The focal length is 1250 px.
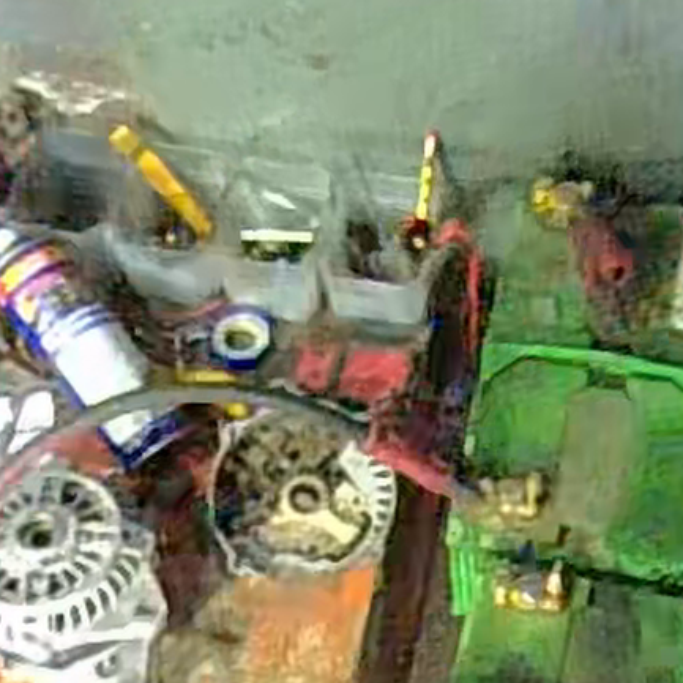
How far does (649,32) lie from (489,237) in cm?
19.9

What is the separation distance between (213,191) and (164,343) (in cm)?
14.2

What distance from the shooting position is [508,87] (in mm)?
925

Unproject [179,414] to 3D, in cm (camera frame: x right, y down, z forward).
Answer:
(-12.6, 5.7, 98.6)

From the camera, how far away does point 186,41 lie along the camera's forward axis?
1008 mm

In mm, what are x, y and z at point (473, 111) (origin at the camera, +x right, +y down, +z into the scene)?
(101, -175, 955)

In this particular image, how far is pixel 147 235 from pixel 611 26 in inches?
17.79

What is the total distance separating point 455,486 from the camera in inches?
32.54

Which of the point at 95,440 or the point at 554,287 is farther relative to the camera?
the point at 95,440

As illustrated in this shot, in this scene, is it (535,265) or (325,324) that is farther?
(325,324)

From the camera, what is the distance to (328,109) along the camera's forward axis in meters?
1.009

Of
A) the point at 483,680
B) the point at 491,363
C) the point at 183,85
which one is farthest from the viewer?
the point at 183,85

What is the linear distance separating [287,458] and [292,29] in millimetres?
331

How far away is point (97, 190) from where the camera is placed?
1.110m

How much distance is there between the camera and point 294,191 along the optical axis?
3.473 ft

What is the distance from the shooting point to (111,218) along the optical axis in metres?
1.107

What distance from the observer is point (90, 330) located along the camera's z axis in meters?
1.025

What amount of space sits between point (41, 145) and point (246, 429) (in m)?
0.318

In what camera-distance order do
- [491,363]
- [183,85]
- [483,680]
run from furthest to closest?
[183,85], [491,363], [483,680]

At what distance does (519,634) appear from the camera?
2.667ft

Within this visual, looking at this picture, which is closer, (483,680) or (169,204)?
(483,680)

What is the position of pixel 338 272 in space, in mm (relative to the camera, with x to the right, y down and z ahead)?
(-2, -58, 1058)

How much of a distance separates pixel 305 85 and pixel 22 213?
272 mm
